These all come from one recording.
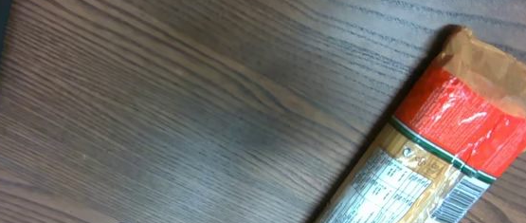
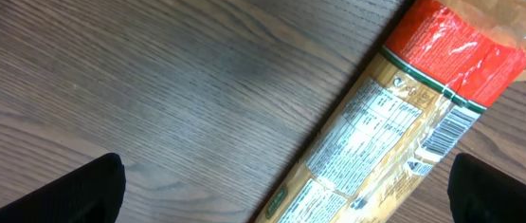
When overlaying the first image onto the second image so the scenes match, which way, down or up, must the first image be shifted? up
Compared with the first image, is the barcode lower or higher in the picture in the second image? higher
